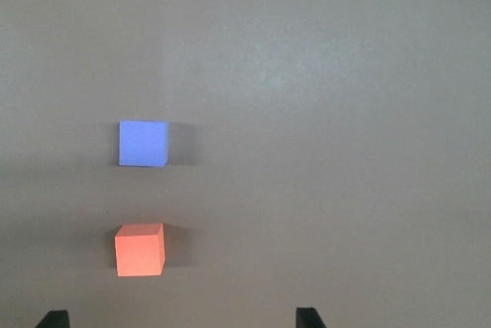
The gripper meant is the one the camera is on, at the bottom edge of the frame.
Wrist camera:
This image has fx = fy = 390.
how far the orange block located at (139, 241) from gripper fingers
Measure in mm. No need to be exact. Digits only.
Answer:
385
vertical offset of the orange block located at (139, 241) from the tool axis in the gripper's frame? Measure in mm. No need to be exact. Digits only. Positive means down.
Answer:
+75
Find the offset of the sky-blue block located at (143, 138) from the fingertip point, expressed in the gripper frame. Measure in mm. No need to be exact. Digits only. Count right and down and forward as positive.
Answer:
-73, -68, +359
